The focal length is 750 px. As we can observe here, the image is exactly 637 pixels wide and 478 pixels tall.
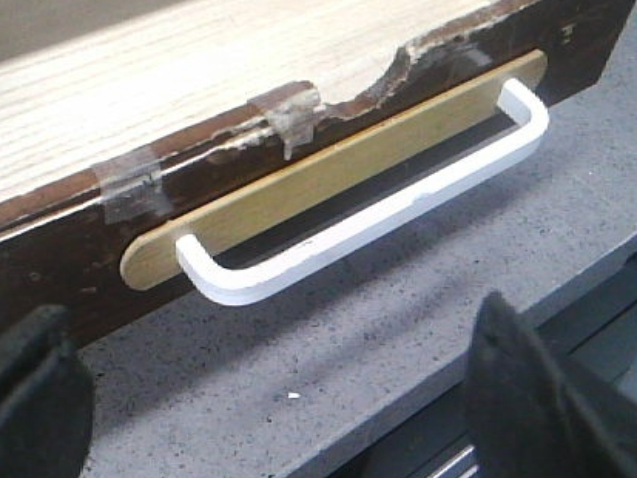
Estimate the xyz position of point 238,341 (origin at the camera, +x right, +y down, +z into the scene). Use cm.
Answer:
(-4.3, 5.5, 40.8)

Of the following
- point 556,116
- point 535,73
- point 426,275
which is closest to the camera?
point 535,73

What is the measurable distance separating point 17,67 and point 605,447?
0.343 metres

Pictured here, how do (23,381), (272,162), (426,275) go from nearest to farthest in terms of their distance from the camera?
(23,381) < (272,162) < (426,275)

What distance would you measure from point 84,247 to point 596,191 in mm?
349

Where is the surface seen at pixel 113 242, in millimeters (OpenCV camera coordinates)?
(-67, 1, 245)

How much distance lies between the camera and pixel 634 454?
0.077 metres

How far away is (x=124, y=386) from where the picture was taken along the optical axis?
389 mm

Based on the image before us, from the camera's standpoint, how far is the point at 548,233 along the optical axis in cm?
46.0

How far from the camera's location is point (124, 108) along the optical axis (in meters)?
0.341

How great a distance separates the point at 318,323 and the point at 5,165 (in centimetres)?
18.3

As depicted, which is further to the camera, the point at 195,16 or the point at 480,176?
the point at 195,16

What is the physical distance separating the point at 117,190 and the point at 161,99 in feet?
0.414

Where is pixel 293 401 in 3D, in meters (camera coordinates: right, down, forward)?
(-0.013, 0.082, 0.387)

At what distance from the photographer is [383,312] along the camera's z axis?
42.2 centimetres

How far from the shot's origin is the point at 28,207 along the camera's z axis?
0.219 m

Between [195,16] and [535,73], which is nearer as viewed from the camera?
[535,73]

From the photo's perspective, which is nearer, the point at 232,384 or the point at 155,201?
the point at 155,201

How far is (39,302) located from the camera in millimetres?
244

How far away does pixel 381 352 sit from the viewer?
407 millimetres

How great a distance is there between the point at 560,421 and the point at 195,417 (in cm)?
31.2

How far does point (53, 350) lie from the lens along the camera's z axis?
9.8cm
